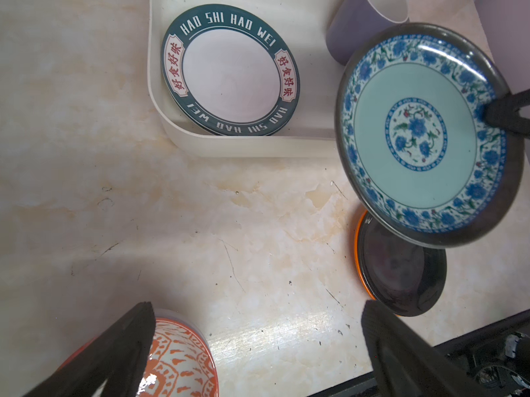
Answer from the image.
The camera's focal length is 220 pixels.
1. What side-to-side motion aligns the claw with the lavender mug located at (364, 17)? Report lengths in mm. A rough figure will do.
156 mm right.
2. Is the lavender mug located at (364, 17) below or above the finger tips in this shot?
Above.
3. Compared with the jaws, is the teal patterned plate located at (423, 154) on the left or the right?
Right.
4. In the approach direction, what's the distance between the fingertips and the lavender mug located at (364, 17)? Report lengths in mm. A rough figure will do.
~311 mm.
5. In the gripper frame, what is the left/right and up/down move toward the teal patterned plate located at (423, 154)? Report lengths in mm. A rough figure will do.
132 mm right, 34 mm up.
